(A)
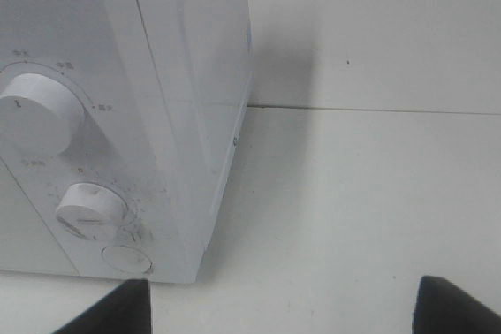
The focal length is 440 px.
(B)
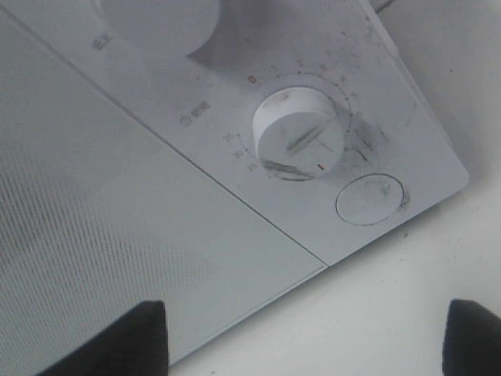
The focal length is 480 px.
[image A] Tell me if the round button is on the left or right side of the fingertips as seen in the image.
left
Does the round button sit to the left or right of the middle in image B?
right
